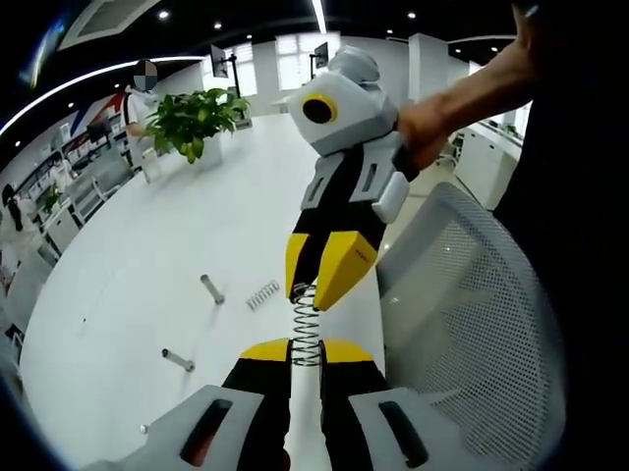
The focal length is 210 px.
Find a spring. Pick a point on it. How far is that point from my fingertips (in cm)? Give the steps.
Where the fingertips would meet: pixel (315, 341), depth: about 11.6 cm
Spring: pixel (269, 288), depth: about 28.6 cm
Ahead = object depth - fingertip depth = 28.6 - 11.6 = 17.0 cm
Right of the fingertips: about -6.0 cm
Down from the fingertips: about 0.5 cm
Total distance = sqrt(ahead^2 + right^2 + down^2) = sqrt(17.0^2 + (-6.0)^2 + 0.5^2) = 18.0 cm
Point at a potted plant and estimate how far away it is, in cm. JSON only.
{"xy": [187, 123], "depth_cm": 49.1}
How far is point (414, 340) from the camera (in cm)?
24.9
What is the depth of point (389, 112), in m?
0.127
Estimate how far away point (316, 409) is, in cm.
17.1
